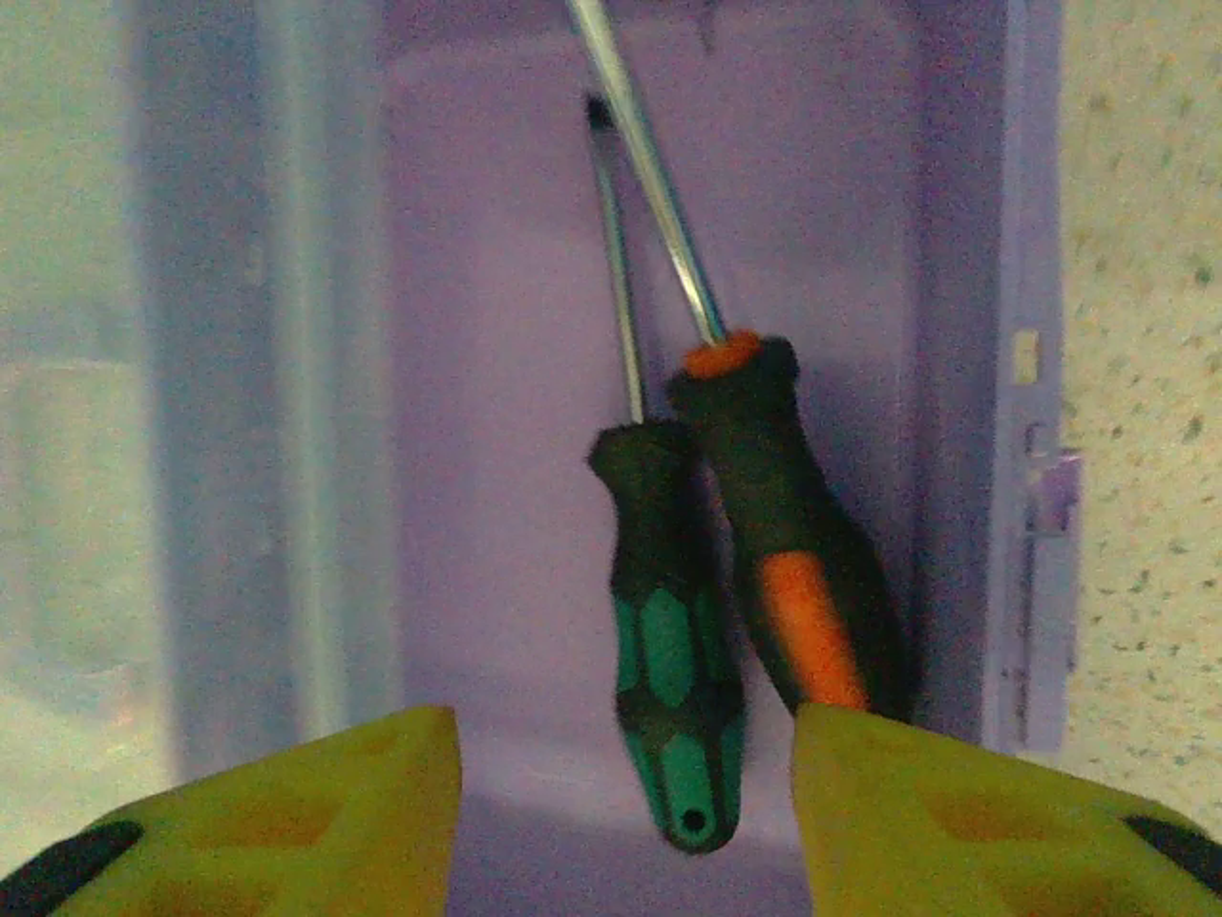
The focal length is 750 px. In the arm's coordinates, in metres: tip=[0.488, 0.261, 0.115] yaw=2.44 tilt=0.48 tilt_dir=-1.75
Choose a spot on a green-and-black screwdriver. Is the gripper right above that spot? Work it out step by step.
Green-and-black screwdriver: pixel (669, 669)
Going straight down, the gripper lands at: (708, 608)
Error right in the image ≈ -0.008 m
Error up in the image ≈ -0.012 m
Image right, in the arm's axes = (cos(yaw), sin(yaw)) = (cos(2.44), sin(2.44)) = (-0.764, 0.645)
Image up, in the arm's axes = (-sin(yaw), cos(yaw)) = (-0.645, -0.764)
Move = error right · image right + error up · image up = -0.008 · (-0.764, 0.645) + (-0.012) · (-0.645, -0.764) = (0.014, 0.004) m
Target = tip + move = (0.488, 0.261) + (0.014, 0.004) = (0.502, 0.265) m
Distance to move = √(0.014² + 0.004²) = 0.015 m
Lined up (within 0.02 m)? 0.015 < 0.02, so yes
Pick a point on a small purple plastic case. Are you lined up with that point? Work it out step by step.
Small purple plastic case: pixel (476, 381)
Going straight down, the gripper lands at: (708, 608)
Error right in the image ≈ -0.065 m
Error up in the image ≈ 0.054 m
Image right, in the arm's axes = (cos(yaw), sin(yaw)) = (cos(2.44), sin(2.44)) = (-0.764, 0.645)
Image up, in the arm's axes = (-sin(yaw), cos(yaw)) = (-0.645, -0.764)
Move = error right · image right + error up · image up = -0.065 · (-0.764, 0.645) + 0.054 · (-0.645, -0.764) = (0.015, -0.083) m
Target = tip + move = (0.488, 0.261) + (0.015, -0.083) = (0.503, 0.178) m
Distance to move = √(0.015² + (-0.083)²) = 0.084 m
Lined up (within 0.02 m)? 0.084 ≥ 0.02, so no
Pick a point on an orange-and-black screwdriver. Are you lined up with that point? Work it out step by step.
Orange-and-black screwdriver: pixel (793, 554)
Going straight down, the gripper lands at: (708, 608)
Error right in the image ≈ 0.018 m
Error up in the image ≈ 0.015 m
Image right, in the arm's axes = (cos(yaw), sin(yaw)) = (cos(2.44), sin(2.44)) = (-0.764, 0.645)
Image up, in the arm's axes = (-sin(yaw), cos(yaw)) = (-0.645, -0.764)
Move = error right · image right + error up · image up = 0.018 · (-0.764, 0.645) + 0.015 · (-0.645, -0.764) = (-0.023, 0.000) m
Target = tip + move = (0.488, 0.261) + (-0.023, 0.000) = (0.465, 0.261) m
Distance to move = √((-0.023)² + 0.000²) = 0.023 m
Lined up (within 0.02 m)? 0.023 ≥ 0.02, so no
